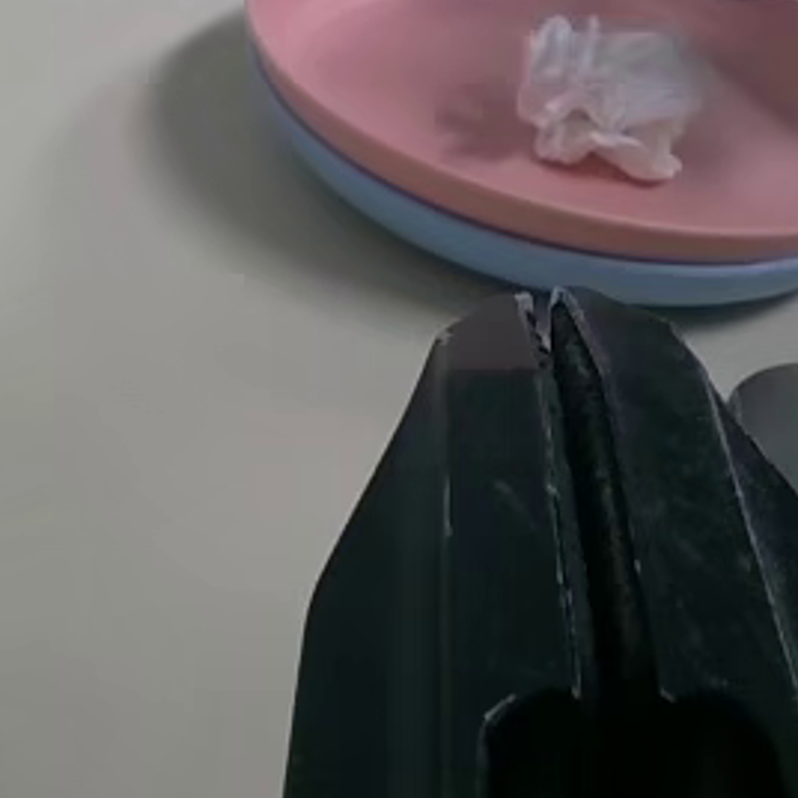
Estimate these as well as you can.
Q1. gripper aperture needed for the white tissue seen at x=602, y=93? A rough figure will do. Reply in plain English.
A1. Edge to edge, the white tissue seen at x=602, y=93 spans 5 cm.

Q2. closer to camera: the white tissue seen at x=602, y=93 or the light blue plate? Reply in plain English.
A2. Of the white tissue seen at x=602, y=93 and the light blue plate, the camera is closer to the light blue plate.

